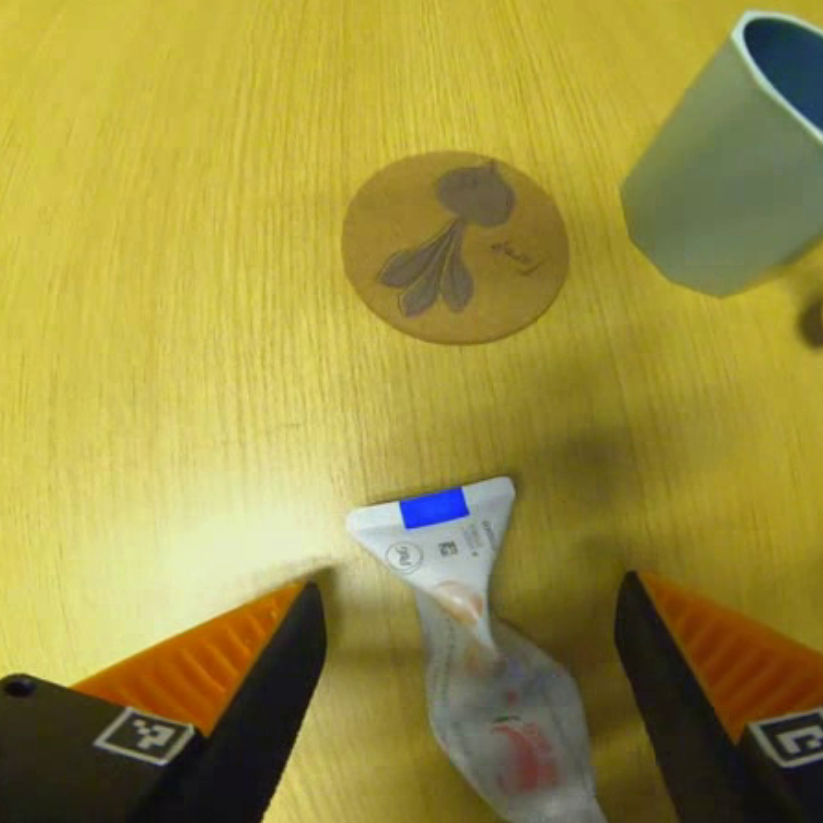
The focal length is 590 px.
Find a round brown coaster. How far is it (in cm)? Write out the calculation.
Position in the image: (450, 234)
Endpoints: (343, 247), (566, 247)
Size in the image = 566 − 343 = 223 px
Physical size ≈ 8.5 cm
Depth = focal length × physical size / size in the image = 590 × 8.5 / 223 = 22.5 cm
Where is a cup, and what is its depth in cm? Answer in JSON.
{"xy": [785, 151], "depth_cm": 13.8}
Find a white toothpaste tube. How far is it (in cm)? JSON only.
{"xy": [507, 709], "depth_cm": 13.8}
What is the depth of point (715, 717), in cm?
7.8
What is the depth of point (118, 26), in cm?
22.4
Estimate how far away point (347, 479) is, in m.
0.18
